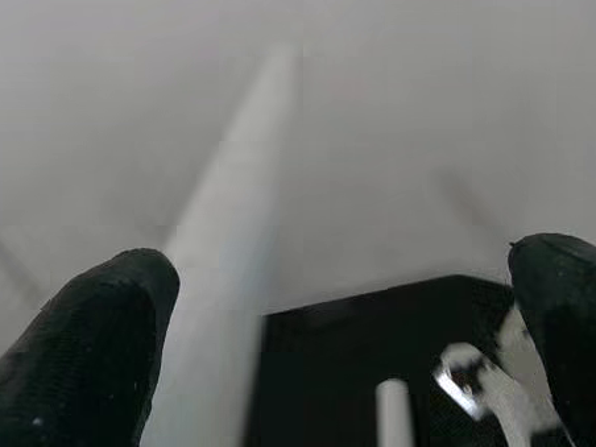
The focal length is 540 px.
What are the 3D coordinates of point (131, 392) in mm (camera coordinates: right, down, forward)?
(-23, 23, 75)

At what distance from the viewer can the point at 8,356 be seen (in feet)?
0.219

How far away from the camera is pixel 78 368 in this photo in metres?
0.067

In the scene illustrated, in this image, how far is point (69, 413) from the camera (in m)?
0.062

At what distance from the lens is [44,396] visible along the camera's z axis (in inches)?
2.43

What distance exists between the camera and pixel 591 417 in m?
0.073

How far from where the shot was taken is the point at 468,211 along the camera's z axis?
619 millimetres

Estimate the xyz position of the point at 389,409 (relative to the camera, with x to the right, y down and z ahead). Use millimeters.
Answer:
(86, 172, 503)

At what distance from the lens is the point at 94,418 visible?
6.6cm

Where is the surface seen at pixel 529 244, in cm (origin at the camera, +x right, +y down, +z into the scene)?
(3.9, 0.4, 9.0)

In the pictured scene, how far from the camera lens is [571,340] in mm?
77

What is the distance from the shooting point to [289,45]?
1.683 feet
